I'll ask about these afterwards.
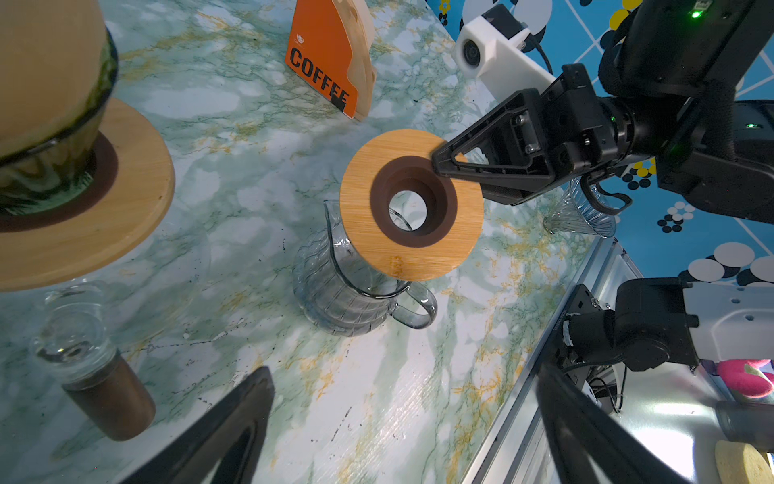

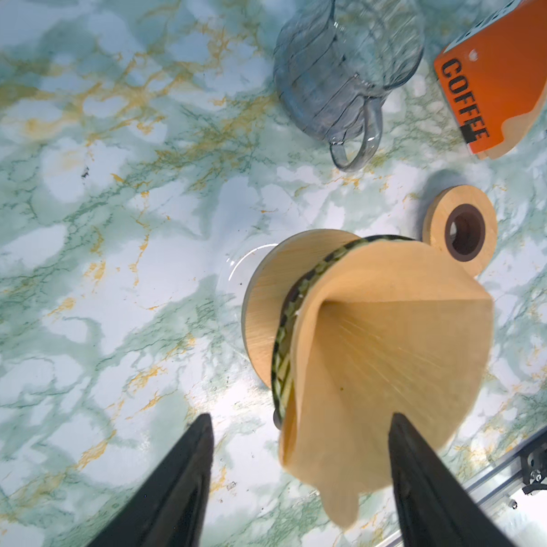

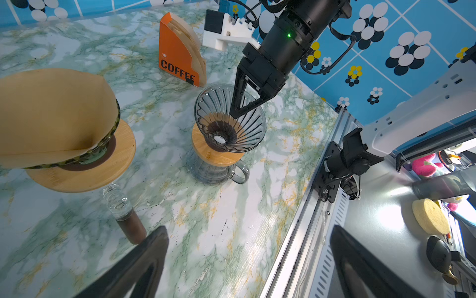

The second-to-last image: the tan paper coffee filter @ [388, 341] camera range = 0.163 m.
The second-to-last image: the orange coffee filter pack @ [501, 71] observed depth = 0.290 m.
